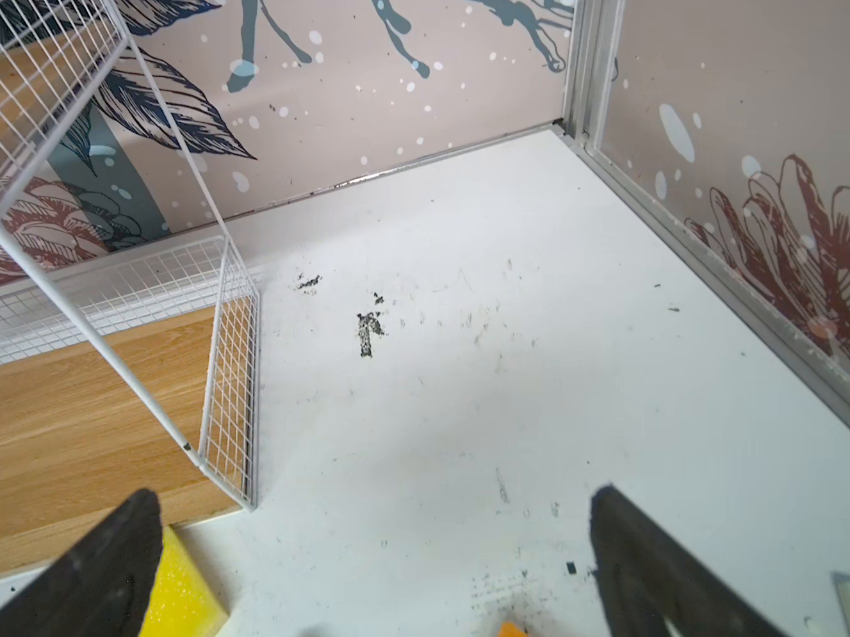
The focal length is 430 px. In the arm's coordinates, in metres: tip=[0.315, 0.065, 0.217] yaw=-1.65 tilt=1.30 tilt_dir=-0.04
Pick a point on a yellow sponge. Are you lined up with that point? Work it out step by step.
Yellow sponge: pixel (183, 618)
Where the gripper would land if lowered vertically: below the picture
Offset right in the picture ~ -0.144 m
Offset up in the picture ~ 0.020 m
Picture right, in the arm's axes = (cos(yaw), sin(yaw)) = (cos(-1.65), sin(-1.65)) = (-0.079, -0.997)
Picture up, in the arm's axes = (-sin(yaw), cos(yaw)) = (0.997, -0.079)
Move = offset right * picture right + offset up * picture up = -0.144 * (-0.079, -0.997) + 0.020 * (0.997, -0.079) = (0.031, 0.142) m
Goal = tip + move = (0.315, 0.065) + (0.031, 0.142) = (0.346, 0.207) m
Length of the move = sqrt(0.031**2 + 0.142**2) = 0.145 m
Lined up (within 0.02 m)? 0.145 >= 0.02, so no
